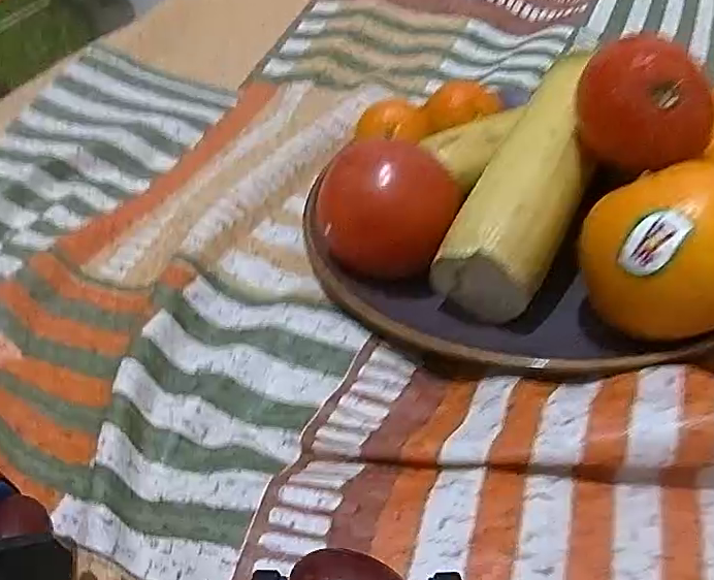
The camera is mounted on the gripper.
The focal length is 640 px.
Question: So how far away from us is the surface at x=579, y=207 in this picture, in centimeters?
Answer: 20.6 cm from the camera.

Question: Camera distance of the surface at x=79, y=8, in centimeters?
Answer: Roughly 141.0 cm from the viewpoint.

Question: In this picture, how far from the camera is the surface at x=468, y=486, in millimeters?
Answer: Roughly 153 mm from the viewpoint.

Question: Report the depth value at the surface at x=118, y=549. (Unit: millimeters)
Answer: The depth is 152 mm.

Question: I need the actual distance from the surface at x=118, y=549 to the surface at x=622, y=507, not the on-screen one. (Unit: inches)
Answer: The distance is about 5.2 in.

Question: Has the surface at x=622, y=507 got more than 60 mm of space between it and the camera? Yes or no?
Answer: Yes.

